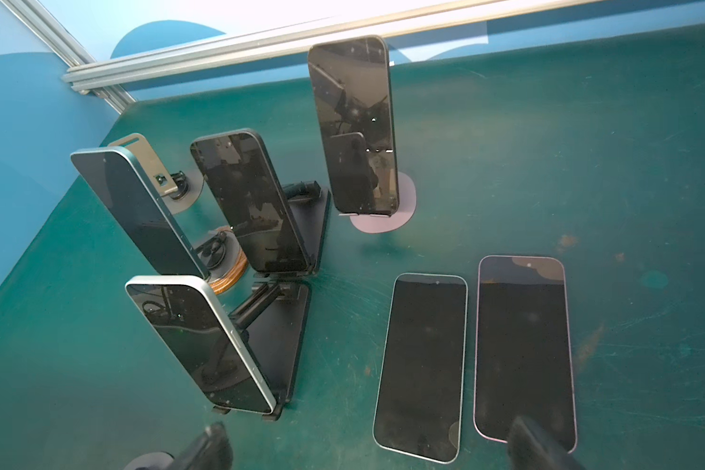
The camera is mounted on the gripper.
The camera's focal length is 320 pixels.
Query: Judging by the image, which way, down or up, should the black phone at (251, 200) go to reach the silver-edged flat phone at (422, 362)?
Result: down
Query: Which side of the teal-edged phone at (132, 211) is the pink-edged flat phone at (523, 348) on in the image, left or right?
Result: right
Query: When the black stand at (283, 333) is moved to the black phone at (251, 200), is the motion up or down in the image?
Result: up
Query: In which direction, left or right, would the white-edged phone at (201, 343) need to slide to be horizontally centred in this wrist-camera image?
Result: right
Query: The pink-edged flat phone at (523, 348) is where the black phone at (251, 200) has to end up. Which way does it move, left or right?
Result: right
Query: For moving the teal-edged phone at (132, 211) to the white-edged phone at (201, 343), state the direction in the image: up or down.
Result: down
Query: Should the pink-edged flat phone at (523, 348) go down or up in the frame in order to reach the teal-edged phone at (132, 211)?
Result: up
